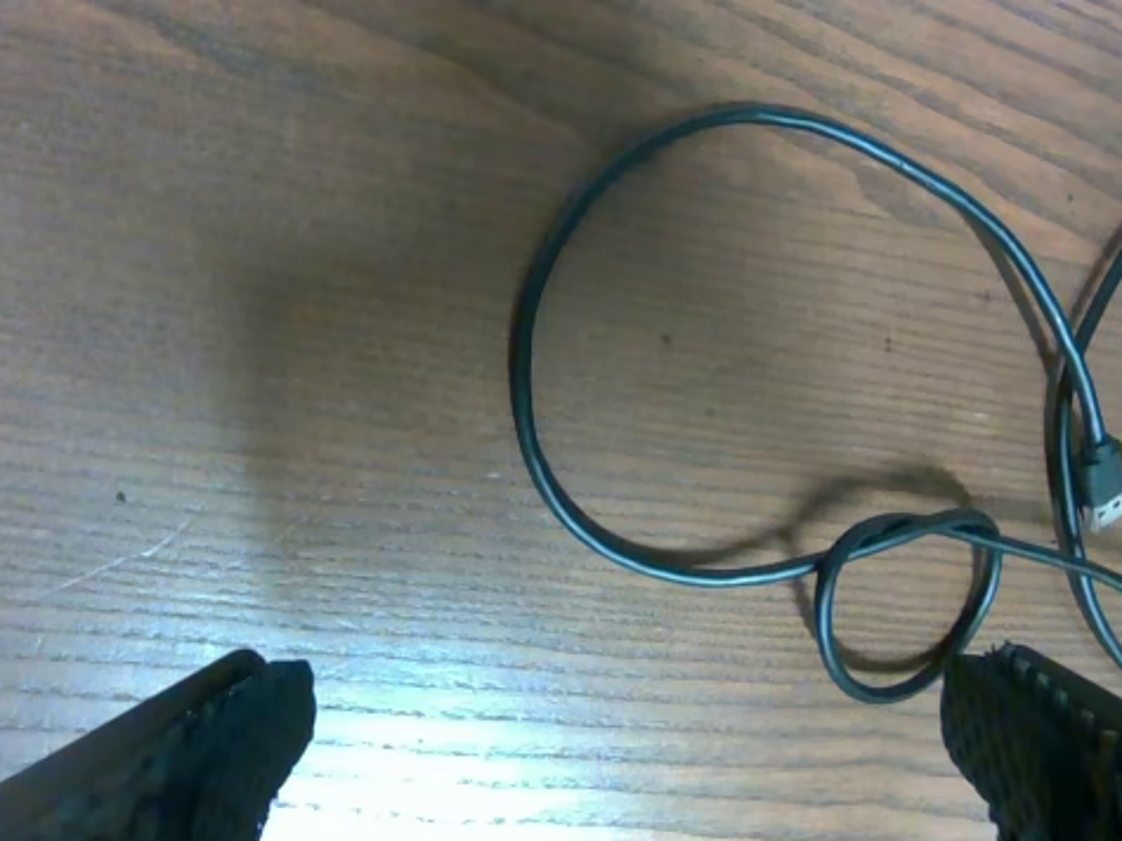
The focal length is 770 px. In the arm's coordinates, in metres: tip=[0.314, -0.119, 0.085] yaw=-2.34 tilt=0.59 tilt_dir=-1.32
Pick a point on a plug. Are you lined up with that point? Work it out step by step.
Plug: at (1099, 468)
Spot straight below the gripper: (493, 579)
Error right in the image ≈ 0.177 m
Error up in the image ≈ 0.027 m
Image right, in the arm's axes = (cos(yaw), sin(yaw)) = (cos(-2.34), sin(-2.34)) = (-0.696, -0.718)
Image up, in the arm's axes = (-sin(yaw), cos(yaw)) = (0.718, -0.696)
Move = error right · image right + error up · image up = 0.177 · (-0.696, -0.718) + 0.027 · (0.718, -0.696) = (-0.104, -0.146) m
Target = tip + move = (0.314, -0.119) + (-0.104, -0.146) = (0.210, -0.265) m
Distance to move = √((-0.104)² + (-0.146)²) = 0.179 m
Lined up (within 0.02 m)? 0.179 ≥ 0.02, so no
